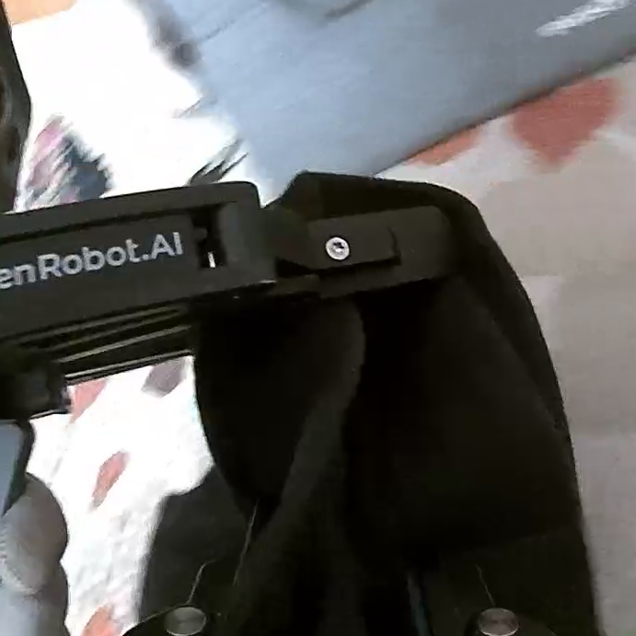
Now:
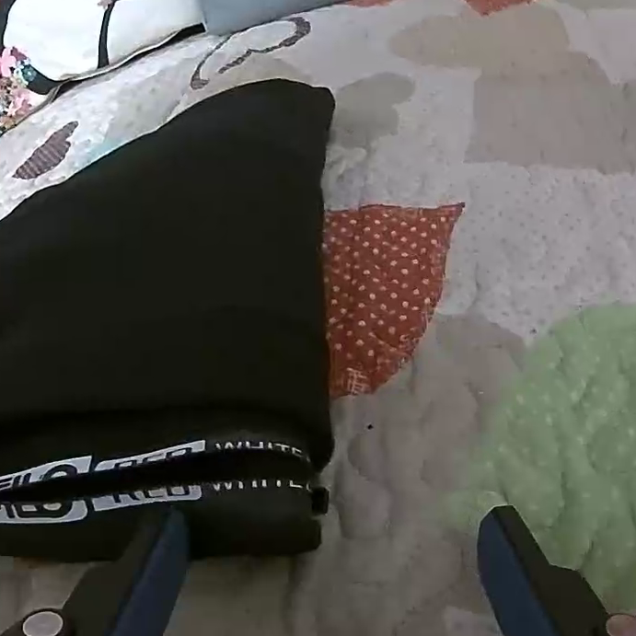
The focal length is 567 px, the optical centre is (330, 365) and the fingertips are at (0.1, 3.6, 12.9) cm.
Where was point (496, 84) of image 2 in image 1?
[576, 300]
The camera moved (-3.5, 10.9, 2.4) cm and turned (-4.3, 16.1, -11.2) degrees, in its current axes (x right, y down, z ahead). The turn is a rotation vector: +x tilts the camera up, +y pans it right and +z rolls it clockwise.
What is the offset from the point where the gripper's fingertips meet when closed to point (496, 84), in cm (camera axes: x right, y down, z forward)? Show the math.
In image 1: (576, 300)
Lens distortion: too large to triangulate
Depth ≈ 26.0 cm
Right of the camera ≈ 8.6 cm
Down from the camera ≈ -14.6 cm
From the fingertips = (right, down, depth) - fingertips = (8.6, -14.6, 26.0) - (0.1, 3.6, 12.9) = (8.5, -18.2, 13.1) cm
Between the fingers? no
